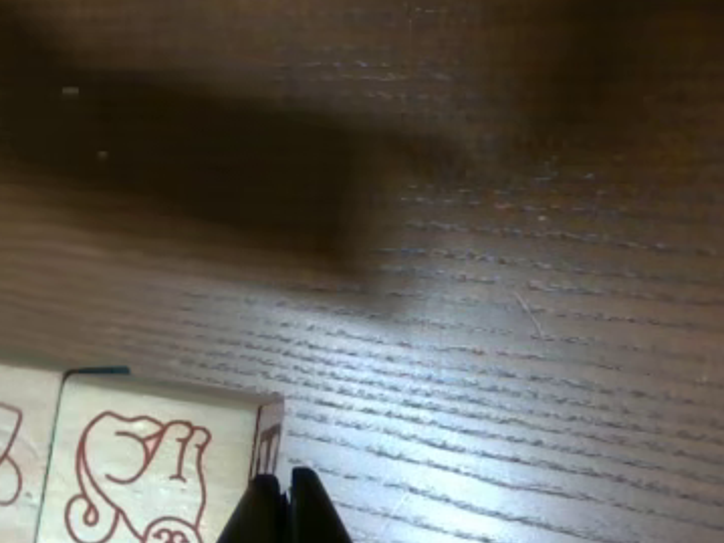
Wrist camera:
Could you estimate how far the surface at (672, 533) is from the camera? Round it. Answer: 0.15 m from the camera.
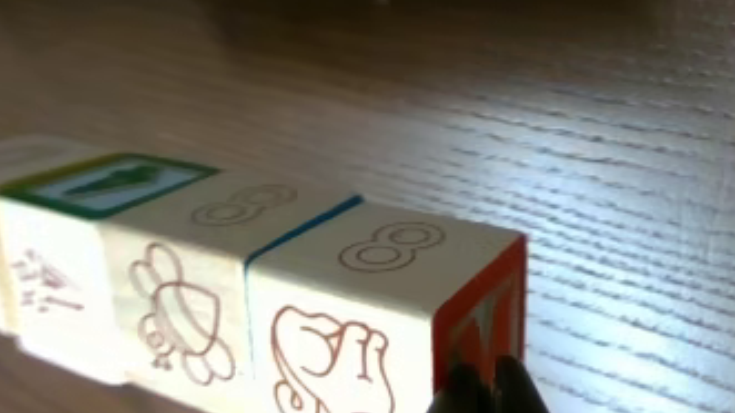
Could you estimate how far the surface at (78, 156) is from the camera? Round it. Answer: 0.16 m from the camera.
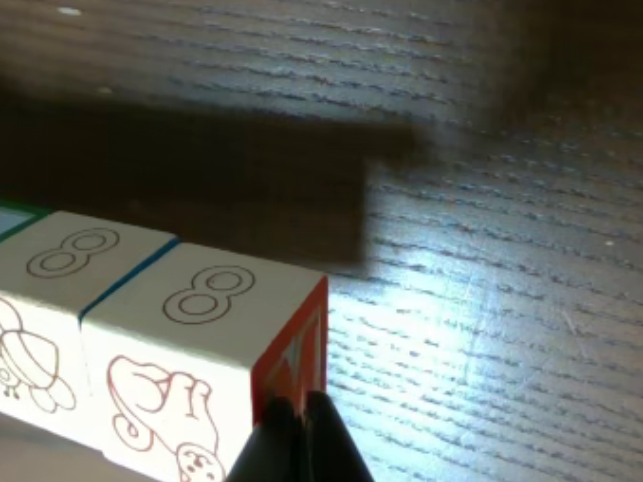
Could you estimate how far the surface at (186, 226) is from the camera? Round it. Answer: 0.14 m from the camera.
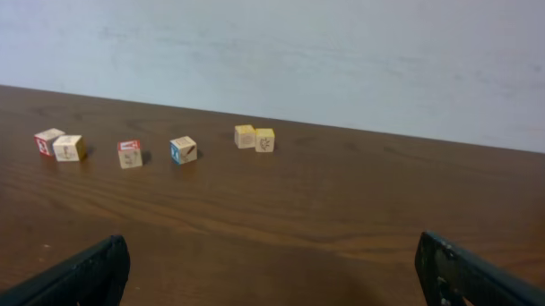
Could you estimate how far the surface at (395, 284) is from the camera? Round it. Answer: 0.28 m from the camera.
